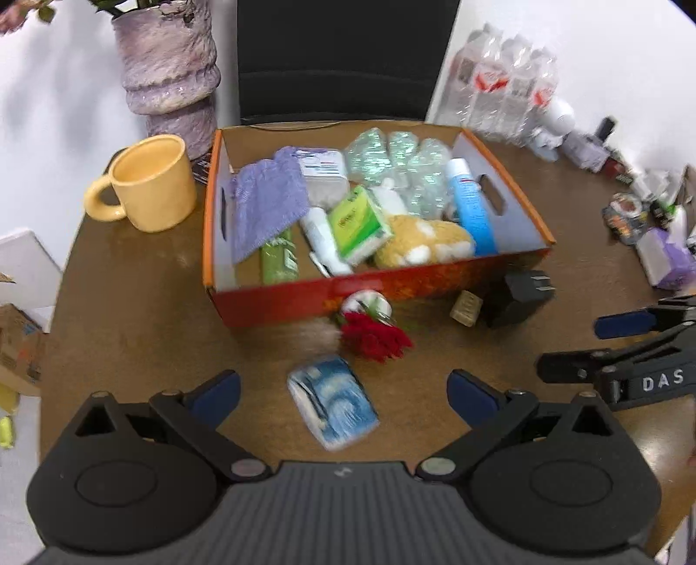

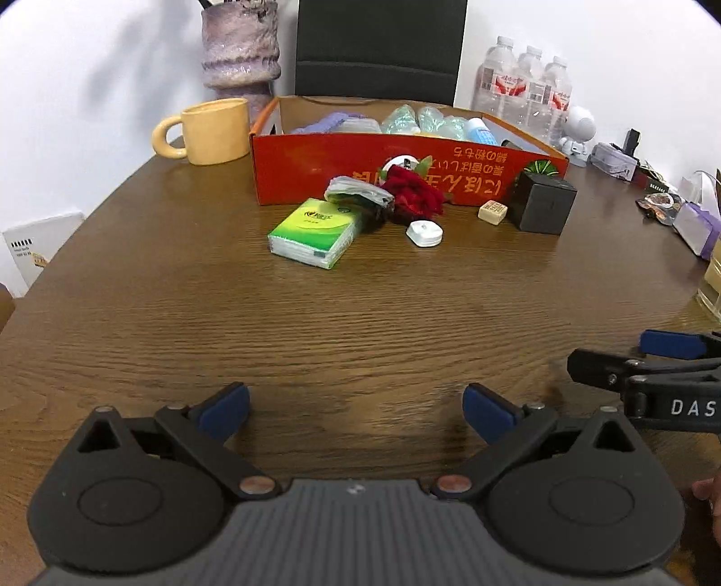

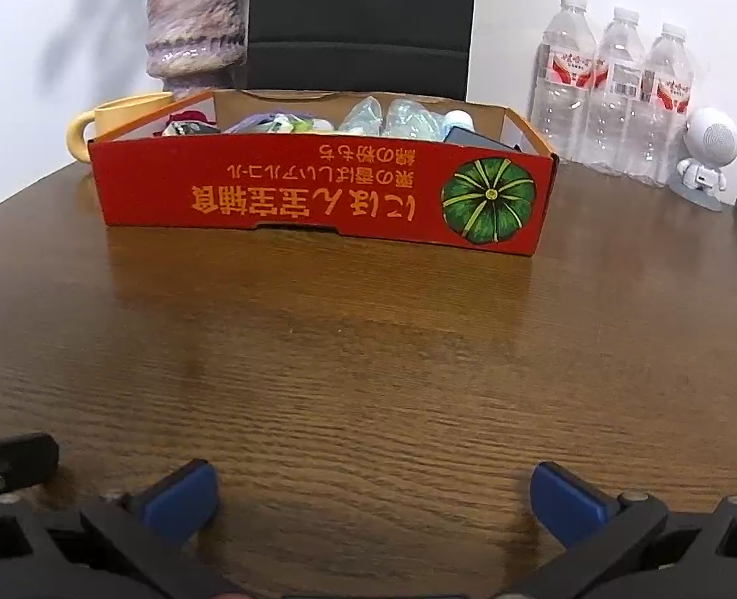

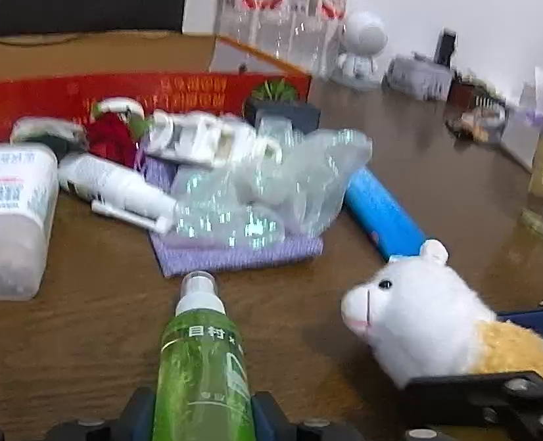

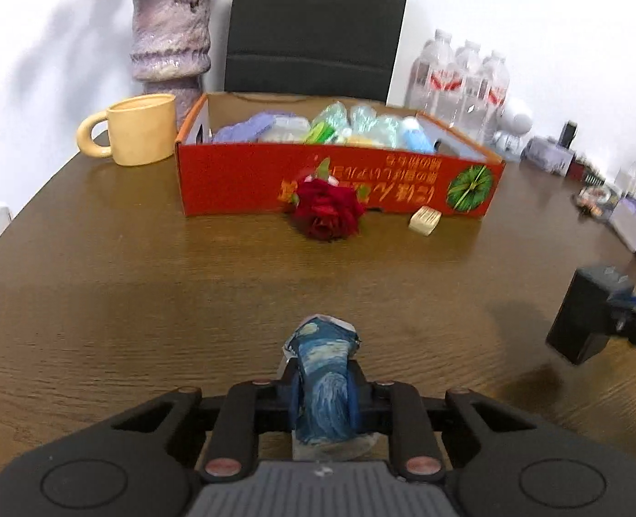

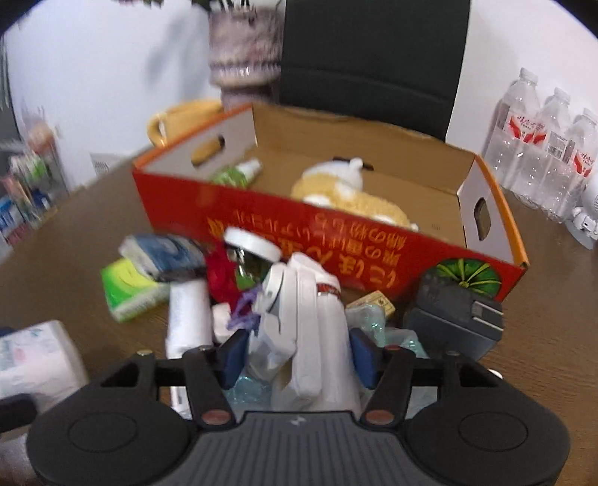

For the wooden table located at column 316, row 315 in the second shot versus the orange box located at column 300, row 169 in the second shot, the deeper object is the orange box.
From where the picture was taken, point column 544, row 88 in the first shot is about 16.3 inches away.
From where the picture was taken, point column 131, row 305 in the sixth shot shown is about 7.0 inches away.
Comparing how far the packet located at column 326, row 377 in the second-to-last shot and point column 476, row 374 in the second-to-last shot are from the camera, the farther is point column 476, row 374 in the second-to-last shot.
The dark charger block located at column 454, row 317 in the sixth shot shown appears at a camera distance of 5.2 inches.
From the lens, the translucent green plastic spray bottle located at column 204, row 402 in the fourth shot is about 4.7 inches away.
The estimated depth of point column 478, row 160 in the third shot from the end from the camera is 22.9 inches.
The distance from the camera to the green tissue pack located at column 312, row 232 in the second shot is 9.1 inches.
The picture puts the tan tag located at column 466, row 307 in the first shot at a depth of 11.9 inches.
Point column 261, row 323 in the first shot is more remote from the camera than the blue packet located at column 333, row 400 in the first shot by 1.5 inches.
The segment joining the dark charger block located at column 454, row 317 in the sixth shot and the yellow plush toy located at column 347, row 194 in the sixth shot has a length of 4.5 inches.
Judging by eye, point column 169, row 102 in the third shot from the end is 15.2 inches from the camera.
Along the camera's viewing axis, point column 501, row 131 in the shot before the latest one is 25.1 inches out.
